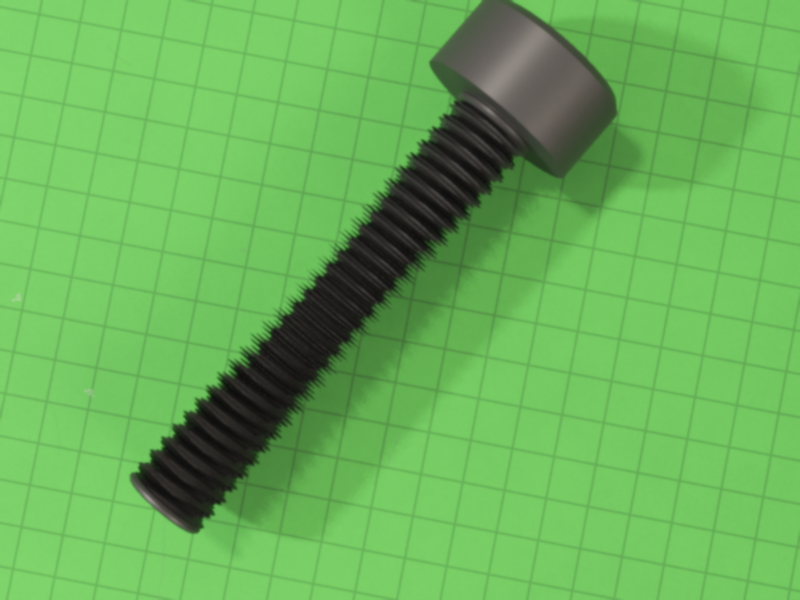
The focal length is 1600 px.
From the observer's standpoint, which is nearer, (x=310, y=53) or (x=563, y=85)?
(x=563, y=85)

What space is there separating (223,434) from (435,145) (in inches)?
2.96

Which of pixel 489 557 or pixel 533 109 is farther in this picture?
pixel 489 557

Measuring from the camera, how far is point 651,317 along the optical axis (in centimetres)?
35.9

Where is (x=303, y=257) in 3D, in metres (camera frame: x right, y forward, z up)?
(-0.022, 0.360, 0.010)

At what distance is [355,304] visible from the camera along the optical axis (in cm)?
33.4

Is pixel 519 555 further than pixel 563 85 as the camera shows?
Yes

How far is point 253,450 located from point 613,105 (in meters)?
0.104

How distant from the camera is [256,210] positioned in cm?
36.0

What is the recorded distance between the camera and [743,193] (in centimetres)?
36.0

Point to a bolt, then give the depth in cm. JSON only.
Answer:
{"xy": [490, 124], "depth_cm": 33.5}

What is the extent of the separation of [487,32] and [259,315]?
3.26 inches

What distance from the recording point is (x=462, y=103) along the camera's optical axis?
13.41 inches

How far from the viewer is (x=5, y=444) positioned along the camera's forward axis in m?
0.358

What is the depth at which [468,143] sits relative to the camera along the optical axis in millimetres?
334

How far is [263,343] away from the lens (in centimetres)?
33.6

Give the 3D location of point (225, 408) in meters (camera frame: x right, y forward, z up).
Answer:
(-0.036, 0.334, -0.023)

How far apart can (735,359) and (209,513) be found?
0.399 feet
